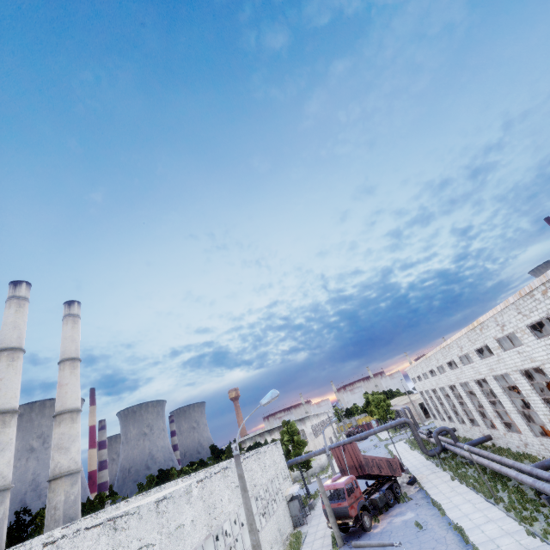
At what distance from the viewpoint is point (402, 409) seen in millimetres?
52844

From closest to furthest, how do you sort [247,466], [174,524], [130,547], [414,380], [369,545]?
[130,547] → [174,524] → [369,545] → [247,466] → [414,380]

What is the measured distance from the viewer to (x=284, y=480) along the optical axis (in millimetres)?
31797

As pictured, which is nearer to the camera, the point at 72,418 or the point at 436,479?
the point at 436,479

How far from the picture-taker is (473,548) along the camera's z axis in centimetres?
1545

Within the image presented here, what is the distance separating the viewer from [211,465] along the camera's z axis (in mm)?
39719

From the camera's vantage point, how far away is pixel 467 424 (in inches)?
1407

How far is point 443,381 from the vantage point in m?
37.9

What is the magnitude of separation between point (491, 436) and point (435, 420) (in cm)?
2196

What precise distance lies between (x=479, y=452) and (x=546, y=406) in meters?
9.75

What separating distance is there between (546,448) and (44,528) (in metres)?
48.0

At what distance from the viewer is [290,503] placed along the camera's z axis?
2983 cm

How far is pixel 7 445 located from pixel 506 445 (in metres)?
47.6

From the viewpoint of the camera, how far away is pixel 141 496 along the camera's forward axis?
114ft

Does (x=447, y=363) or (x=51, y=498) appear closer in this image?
(x=51, y=498)

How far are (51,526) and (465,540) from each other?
1371 inches

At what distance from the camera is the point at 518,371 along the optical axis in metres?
21.3

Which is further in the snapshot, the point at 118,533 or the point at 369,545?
the point at 369,545

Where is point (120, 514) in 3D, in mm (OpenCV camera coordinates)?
(-7511, 11654, 13391)

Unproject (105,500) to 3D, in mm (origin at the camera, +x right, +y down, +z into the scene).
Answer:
(-22566, 29993, 36562)

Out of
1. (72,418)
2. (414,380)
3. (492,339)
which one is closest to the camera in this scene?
(492,339)

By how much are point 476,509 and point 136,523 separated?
72.8 feet

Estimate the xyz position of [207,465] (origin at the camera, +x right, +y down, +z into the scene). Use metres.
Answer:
(-9.87, 27.86, 40.25)
